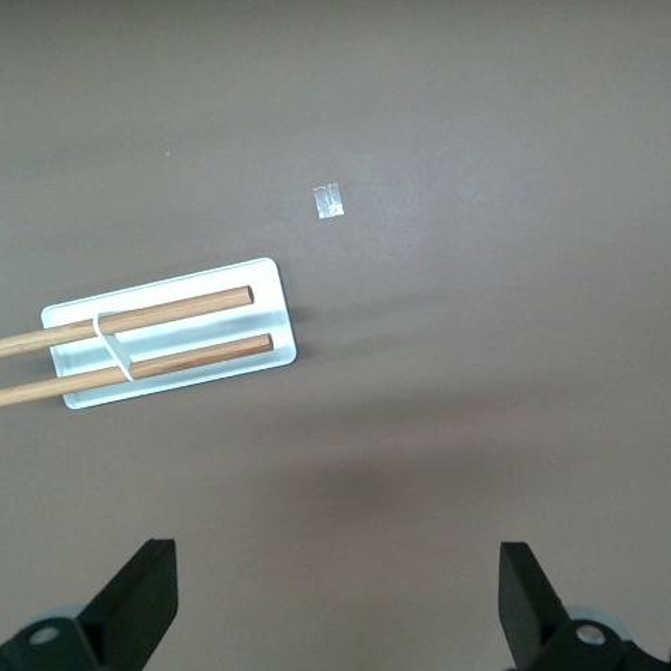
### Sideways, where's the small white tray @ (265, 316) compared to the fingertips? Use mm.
98 mm left

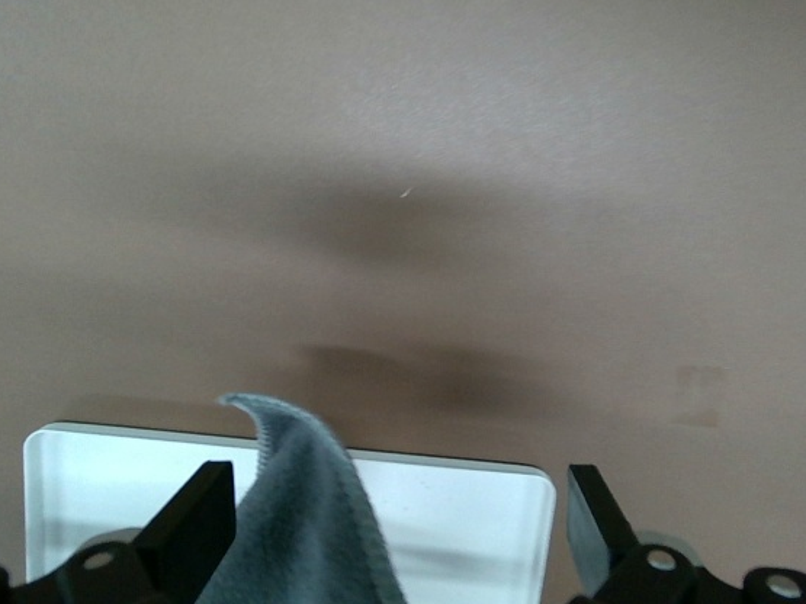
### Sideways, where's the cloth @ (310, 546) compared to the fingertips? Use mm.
26 mm left

